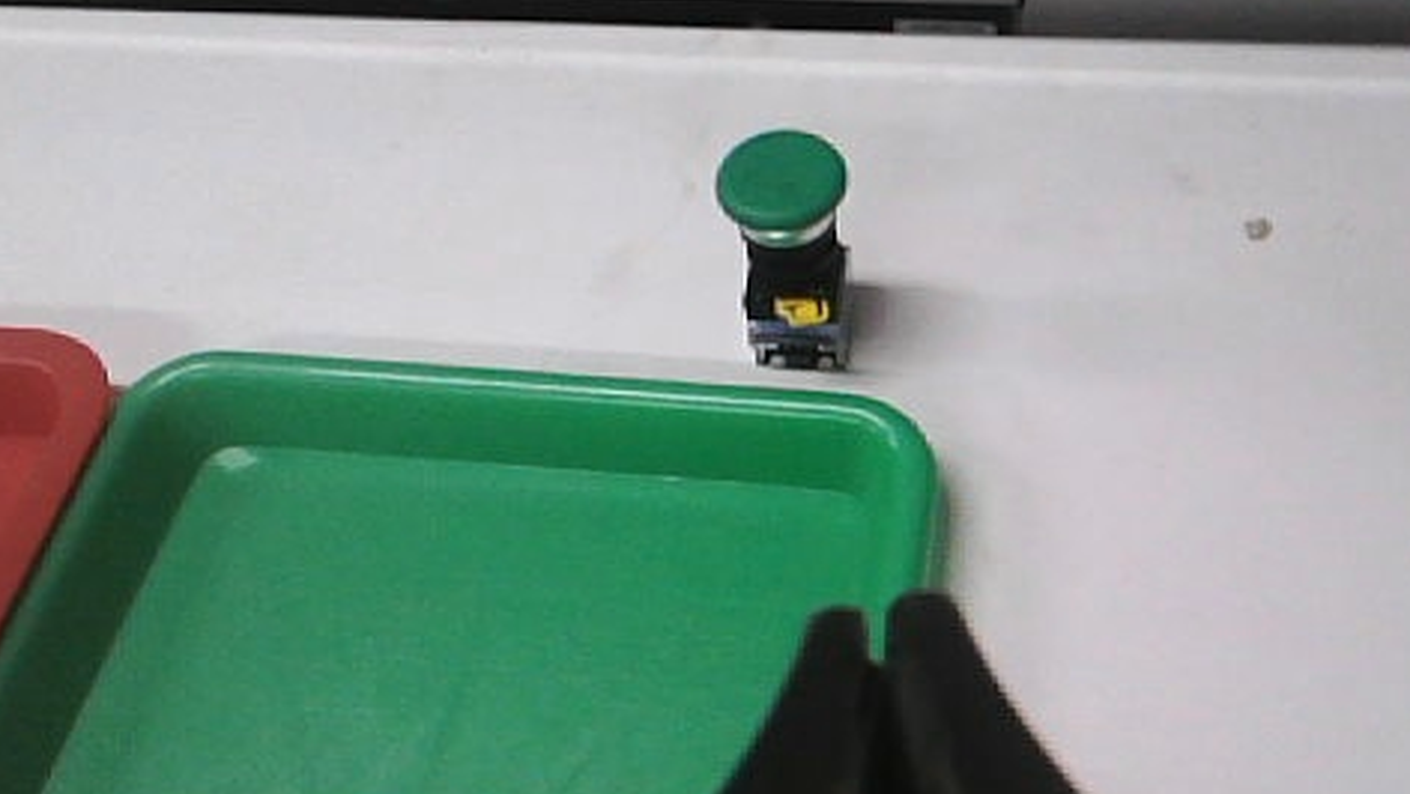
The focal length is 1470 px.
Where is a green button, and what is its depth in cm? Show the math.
Location: (781, 177)
Edges: (718, 180), (846, 180)
Apparent size = 846 - 718 = 128 px
Real size ≈ 3.7 cm
Depth = focal length * real size / apparent size = 1470 * 3.7 / 128 = 42.5 cm
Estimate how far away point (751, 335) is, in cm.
46.1
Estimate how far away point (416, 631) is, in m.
0.42
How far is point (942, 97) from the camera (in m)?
0.55
